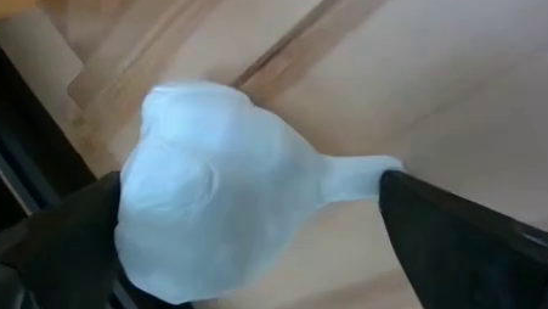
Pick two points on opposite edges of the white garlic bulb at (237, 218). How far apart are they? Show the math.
True size ~ 5.2 cm
Endpoints: (202, 300), (280, 118)
Size in the image = sqrt((280 - 202)**2 + (300 - 118)**2) = 198 px
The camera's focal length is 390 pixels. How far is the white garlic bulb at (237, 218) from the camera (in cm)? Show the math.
Distance from the camera = focal length * true size / size in the image = 390 * 5.2 / 198 = 10.2 cm
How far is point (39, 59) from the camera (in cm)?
16.7
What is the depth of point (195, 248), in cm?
9.6
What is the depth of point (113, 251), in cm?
9.4
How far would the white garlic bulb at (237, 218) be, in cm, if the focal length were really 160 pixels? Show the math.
Distance from the camera = focal length * true size / size in the image = 160 * 5.2 / 198 = 4.2 cm
